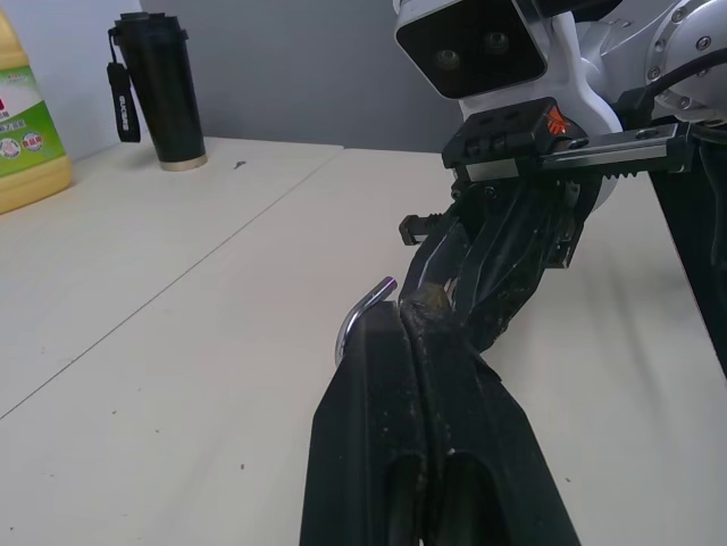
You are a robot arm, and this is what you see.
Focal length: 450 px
**Question:** Is it the case that the point at (18, 225) is closer to the camera than the point at (479, 99)?
**Answer:** No

**Question:** i need the depth for the point at (158, 415)
Use centimeters.
**Answer:** 23.7 cm

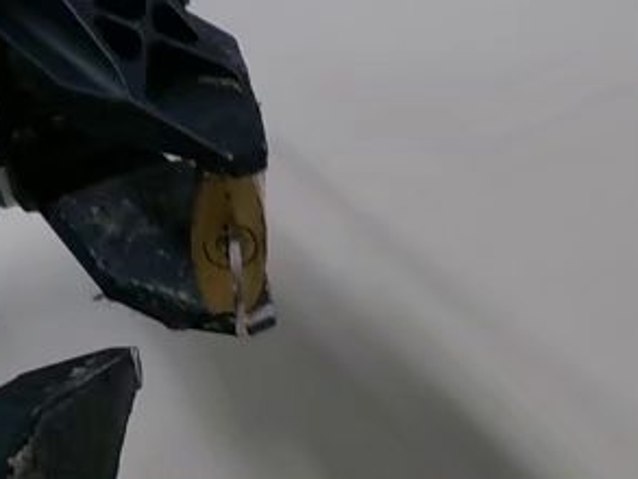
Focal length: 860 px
**Question:** Is it the case that the point at (90, 440) is closer to the camera than the point at (580, 412)?
**Answer:** Yes

**Question:** i need the depth for the point at (512, 199)
Use centimeters.
**Answer:** 29.0 cm

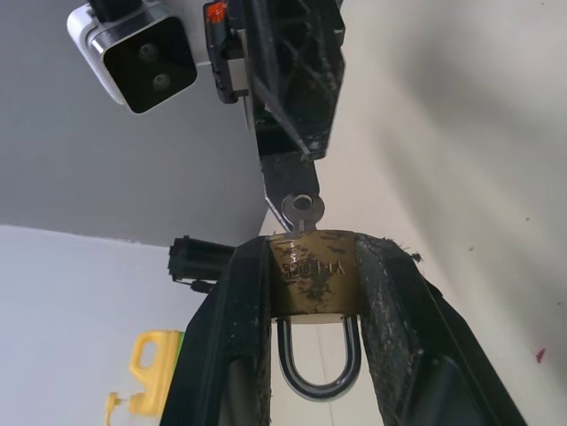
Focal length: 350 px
**Question:** Is it the case that the point at (433, 223) is closer to the camera than the point at (128, 248)?
**Answer:** Yes

**Question:** i need the depth for the point at (296, 115)
Use centimeters.
**Answer:** 8.9 cm

